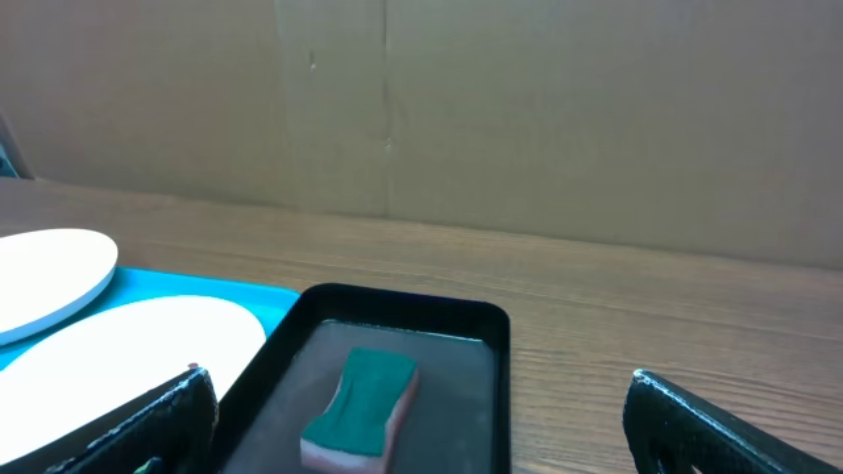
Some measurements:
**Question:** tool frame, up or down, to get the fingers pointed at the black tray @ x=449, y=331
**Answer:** down

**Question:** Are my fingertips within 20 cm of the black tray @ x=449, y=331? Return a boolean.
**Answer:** false

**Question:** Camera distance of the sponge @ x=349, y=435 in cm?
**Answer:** 26.6

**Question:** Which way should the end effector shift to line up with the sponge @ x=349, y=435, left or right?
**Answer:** left

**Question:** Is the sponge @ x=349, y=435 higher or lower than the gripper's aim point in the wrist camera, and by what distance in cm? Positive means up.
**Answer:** -15.3

